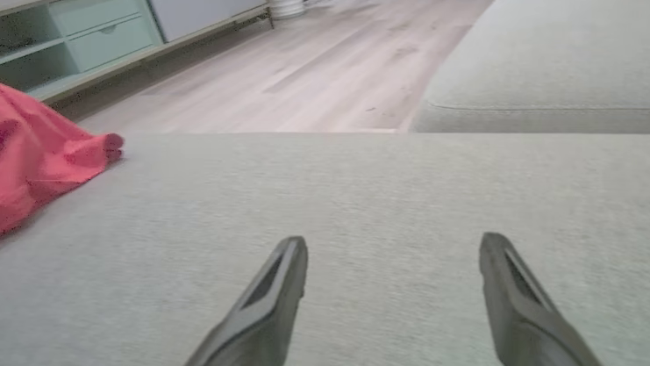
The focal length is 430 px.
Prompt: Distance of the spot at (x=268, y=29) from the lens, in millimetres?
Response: About 3135 millimetres.

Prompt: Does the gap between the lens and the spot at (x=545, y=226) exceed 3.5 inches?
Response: yes

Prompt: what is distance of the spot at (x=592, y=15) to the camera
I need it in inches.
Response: It's about 23.1 inches away.

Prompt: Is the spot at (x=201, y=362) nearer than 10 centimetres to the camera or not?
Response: yes

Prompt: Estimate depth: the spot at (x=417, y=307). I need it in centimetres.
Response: Roughly 18.4 centimetres.

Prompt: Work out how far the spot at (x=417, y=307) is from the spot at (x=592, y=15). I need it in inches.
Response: Looks like 23.8 inches.

